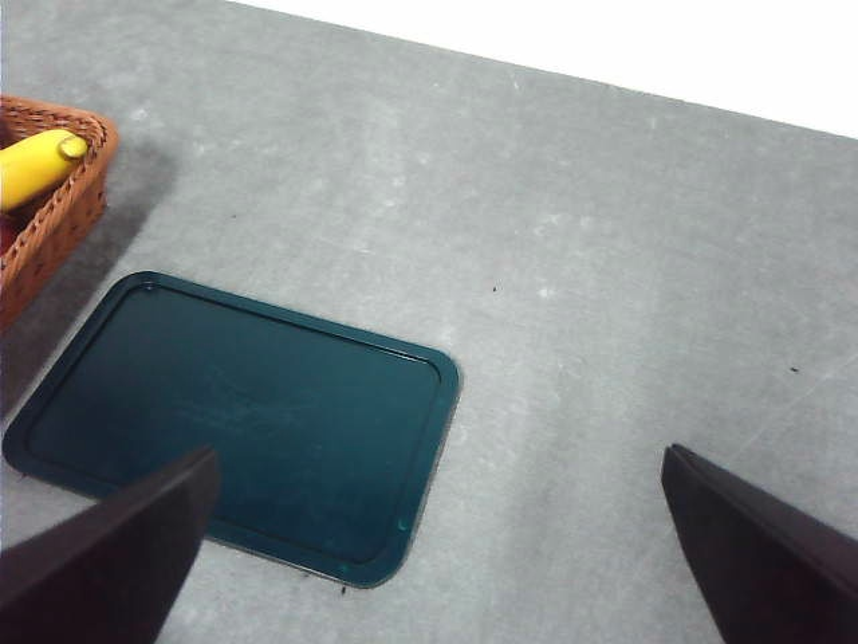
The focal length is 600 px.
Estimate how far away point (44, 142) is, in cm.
43.3
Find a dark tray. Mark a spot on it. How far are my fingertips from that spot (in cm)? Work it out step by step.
Where the fingertips would meet: pixel (444, 465), depth ≈ 12.3 cm
Dark tray: pixel (241, 416), depth ≈ 40.5 cm
Ahead = object depth − fingertip depth = 40.5 − 12.3 = 28.2 cm
Right of the fingertips ≈ -13.3 cm
Down from the fingertips ≈ 3.5 cm
Straight-line distance = √(ahead² + right² + down²) = √(28.2² + (-13.3)² + 3.5²) = 31.4 cm
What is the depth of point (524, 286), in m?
0.480
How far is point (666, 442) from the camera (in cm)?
41.3
